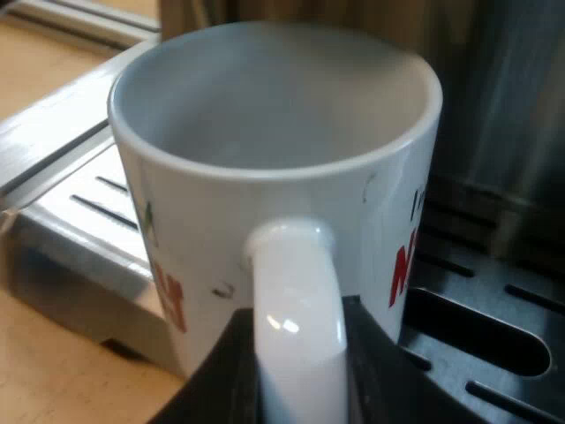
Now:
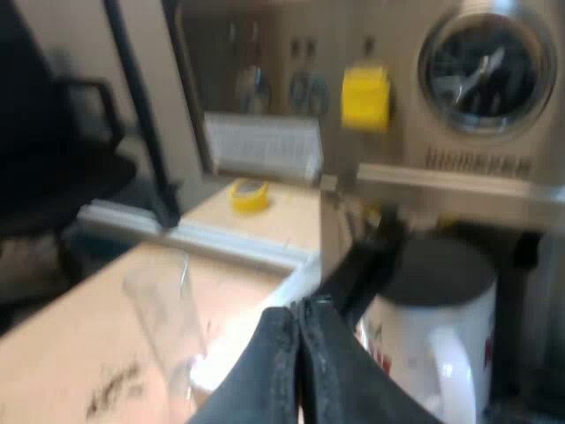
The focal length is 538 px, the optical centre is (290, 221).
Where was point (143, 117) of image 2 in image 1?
out of view
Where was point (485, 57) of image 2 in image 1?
out of view
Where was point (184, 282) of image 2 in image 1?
out of view
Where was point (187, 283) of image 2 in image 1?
out of view
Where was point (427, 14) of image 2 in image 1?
out of view
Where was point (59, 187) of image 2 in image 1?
out of view
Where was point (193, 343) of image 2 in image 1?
out of view
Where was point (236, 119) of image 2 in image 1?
out of view
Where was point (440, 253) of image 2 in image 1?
out of view
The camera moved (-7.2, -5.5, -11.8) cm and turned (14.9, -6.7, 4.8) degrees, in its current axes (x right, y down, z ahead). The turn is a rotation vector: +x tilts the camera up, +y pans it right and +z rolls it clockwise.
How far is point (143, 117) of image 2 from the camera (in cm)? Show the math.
Same point in image 1: out of view, so can't triangulate
Depth ≈ 87.0 cm
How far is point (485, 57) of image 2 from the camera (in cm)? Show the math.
Same point in image 1: out of view, so can't triangulate
Depth ≈ 19.3 cm
